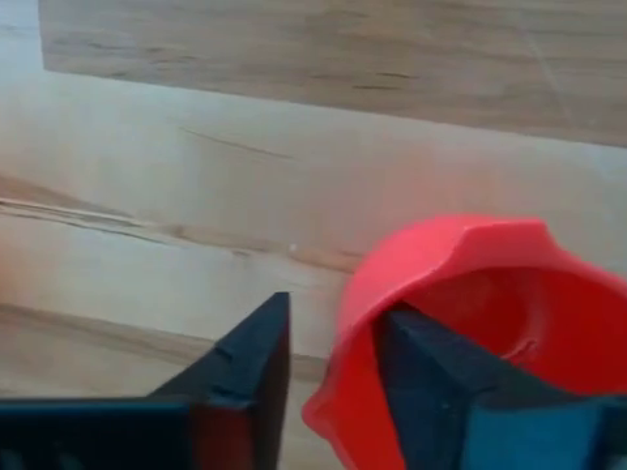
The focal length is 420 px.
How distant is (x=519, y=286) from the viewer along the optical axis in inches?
5.44

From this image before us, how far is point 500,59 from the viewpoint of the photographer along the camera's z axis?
120 millimetres

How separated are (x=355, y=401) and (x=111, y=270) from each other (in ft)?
0.317

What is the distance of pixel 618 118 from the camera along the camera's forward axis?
4.87 inches

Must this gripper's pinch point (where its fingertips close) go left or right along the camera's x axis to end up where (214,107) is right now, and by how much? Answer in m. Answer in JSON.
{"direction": "left", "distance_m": 0.036}

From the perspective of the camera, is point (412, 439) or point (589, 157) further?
point (589, 157)

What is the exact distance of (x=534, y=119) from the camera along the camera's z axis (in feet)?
0.410

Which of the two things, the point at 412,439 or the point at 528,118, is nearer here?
the point at 412,439

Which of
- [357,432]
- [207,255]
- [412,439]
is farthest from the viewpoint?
[207,255]

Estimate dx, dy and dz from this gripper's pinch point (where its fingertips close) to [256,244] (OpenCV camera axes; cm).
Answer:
(-2.5, -1.5, 3.3)

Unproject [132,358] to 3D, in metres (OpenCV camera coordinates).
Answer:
(-0.071, 0.049, 0.163)

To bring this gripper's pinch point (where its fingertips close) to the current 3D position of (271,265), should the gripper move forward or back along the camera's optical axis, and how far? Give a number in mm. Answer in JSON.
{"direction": "forward", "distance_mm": 36}

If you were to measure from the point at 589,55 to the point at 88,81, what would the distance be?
14.5 cm

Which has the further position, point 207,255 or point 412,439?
point 207,255

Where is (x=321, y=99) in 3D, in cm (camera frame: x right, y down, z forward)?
(0.2, -4.0, 12.6)

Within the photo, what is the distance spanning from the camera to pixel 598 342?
0.127 meters

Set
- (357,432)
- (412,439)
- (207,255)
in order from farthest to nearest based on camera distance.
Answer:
1. (207,255)
2. (357,432)
3. (412,439)

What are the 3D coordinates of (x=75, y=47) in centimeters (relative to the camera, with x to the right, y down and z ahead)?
(-7.2, -5.6, 12.3)

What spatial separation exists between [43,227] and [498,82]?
0.155 meters

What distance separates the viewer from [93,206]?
14.1 cm

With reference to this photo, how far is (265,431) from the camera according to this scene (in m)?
0.064

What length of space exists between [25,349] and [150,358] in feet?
0.176

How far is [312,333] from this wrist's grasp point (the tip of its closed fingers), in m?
0.049

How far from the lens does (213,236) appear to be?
142 mm

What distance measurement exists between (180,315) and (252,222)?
0.153 ft

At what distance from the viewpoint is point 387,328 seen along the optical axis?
0.092m

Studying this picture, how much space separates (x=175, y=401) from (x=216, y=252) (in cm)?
11.2
